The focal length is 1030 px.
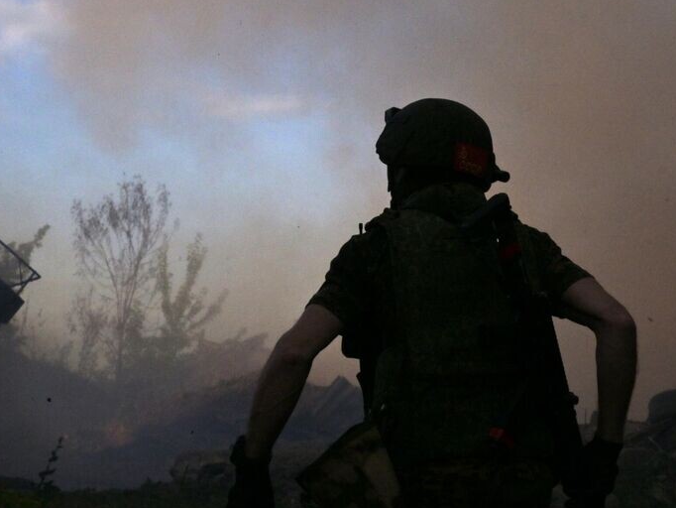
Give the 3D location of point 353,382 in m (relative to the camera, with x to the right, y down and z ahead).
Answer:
(0.34, 2.87, 23.40)

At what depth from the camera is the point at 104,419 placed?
24776 mm

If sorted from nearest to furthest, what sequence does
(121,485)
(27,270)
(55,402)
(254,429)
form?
(254,429) → (27,270) → (121,485) → (55,402)

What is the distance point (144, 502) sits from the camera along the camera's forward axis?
8.38 m

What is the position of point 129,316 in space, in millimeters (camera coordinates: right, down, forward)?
(-6825, 2019, 33622)

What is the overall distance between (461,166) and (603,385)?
67 cm

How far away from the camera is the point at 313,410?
2007 centimetres

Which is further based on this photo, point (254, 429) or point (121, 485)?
point (121, 485)

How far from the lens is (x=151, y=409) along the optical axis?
2277cm

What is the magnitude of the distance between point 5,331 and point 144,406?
12.9 feet

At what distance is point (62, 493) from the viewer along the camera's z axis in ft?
27.5

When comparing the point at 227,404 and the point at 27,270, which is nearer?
the point at 27,270

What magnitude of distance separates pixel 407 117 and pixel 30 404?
2106cm

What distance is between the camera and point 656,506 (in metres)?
8.09

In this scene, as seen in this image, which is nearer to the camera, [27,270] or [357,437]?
[357,437]

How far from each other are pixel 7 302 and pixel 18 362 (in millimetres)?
13888

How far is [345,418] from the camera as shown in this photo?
20.5 m

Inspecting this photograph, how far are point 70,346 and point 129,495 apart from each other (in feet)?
77.7

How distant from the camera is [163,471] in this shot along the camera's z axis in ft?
54.8

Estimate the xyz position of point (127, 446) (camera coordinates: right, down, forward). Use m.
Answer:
(-3.96, 3.61, 19.48)

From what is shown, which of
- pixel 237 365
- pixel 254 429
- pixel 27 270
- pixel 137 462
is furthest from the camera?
pixel 237 365

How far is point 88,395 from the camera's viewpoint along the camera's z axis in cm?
2532

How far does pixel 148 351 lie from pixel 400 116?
103 ft
